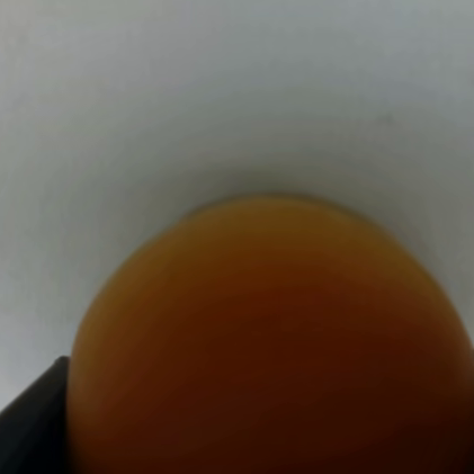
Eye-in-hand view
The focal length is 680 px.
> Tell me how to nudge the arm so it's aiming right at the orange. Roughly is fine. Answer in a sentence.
Aiming the tool tip at the orange without moving forward requires 0 cm left and 3 cm up.
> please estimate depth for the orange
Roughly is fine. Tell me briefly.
The camera is separated from the orange by 8 cm.
